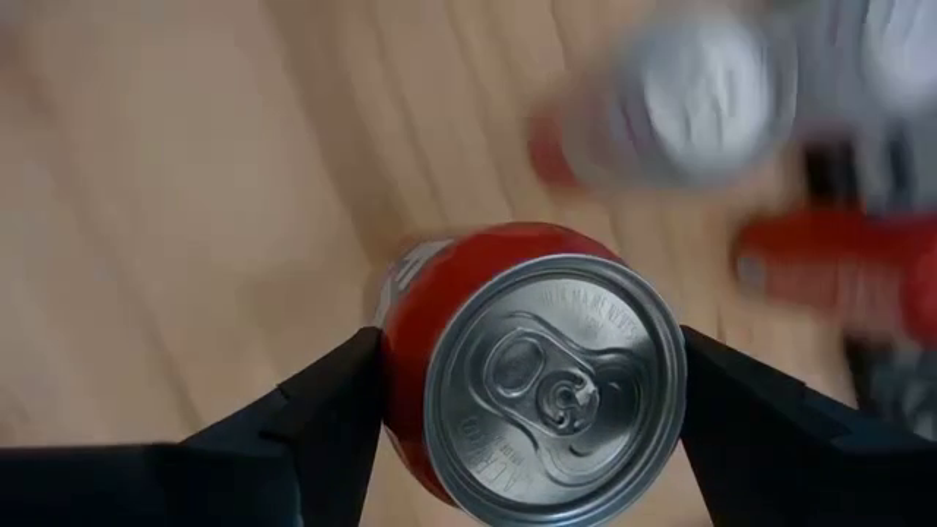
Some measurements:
How much left-right adjustment before the fingers are lined up with the red can at (844, 262)?
A: 16.3 cm left
B: 16.3 cm right
Answer: B
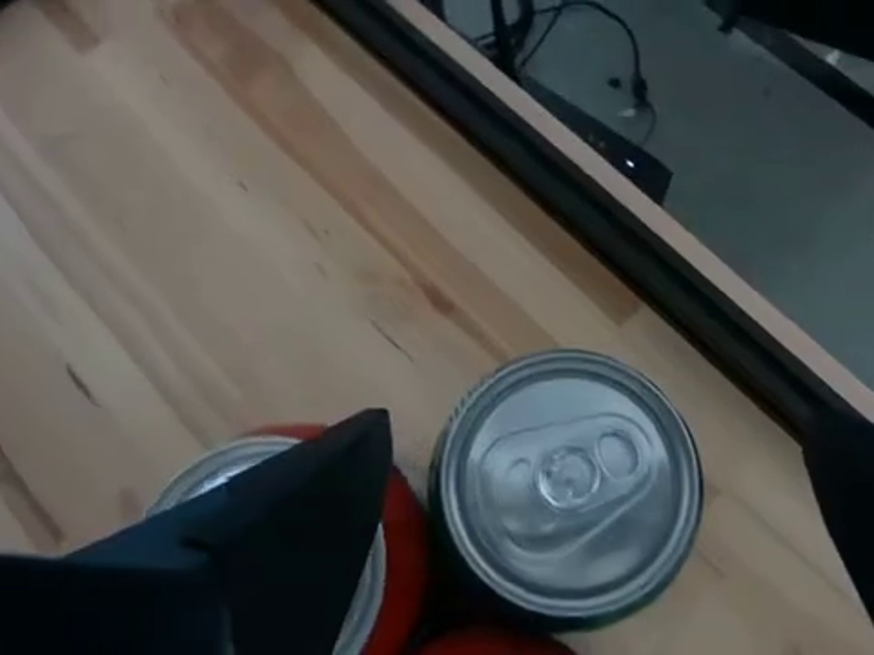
How much left-right adjustment before the fingers are lined up with the can at (567, 473)?
Answer: 0.2 cm left
